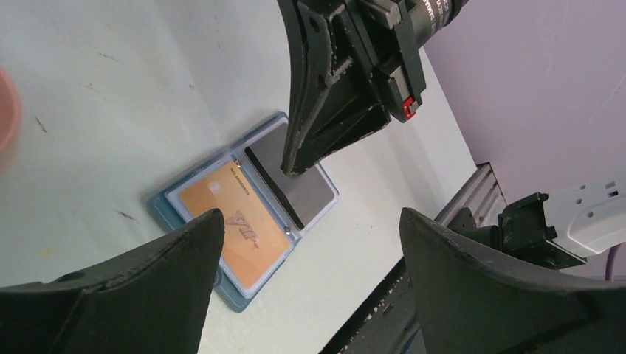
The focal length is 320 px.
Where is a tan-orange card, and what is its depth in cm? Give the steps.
Location: (257, 245)
Edge pixels: (205, 177), (269, 268)
Span in pixels = √((269 - 205)² + (268 - 177)²) = 111 px
Real span ≈ 8.6 cm
Depth = focal length · real span / span in pixels = 320 · 8.6 / 111 = 24.8 cm
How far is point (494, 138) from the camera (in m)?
0.67
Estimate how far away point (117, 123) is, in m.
0.21
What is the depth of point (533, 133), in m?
0.62
